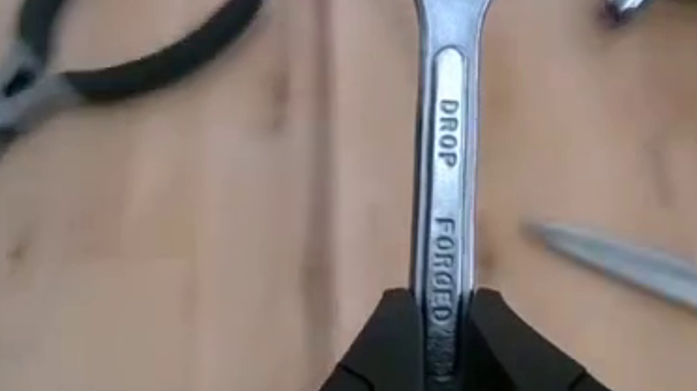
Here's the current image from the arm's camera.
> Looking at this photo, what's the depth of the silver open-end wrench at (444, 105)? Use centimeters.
10.9
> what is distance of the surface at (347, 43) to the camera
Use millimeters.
229
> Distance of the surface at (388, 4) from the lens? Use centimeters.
23.5
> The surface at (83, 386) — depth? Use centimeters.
19.1
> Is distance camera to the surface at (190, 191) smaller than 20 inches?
yes
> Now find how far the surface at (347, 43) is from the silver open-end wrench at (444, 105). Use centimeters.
12.8
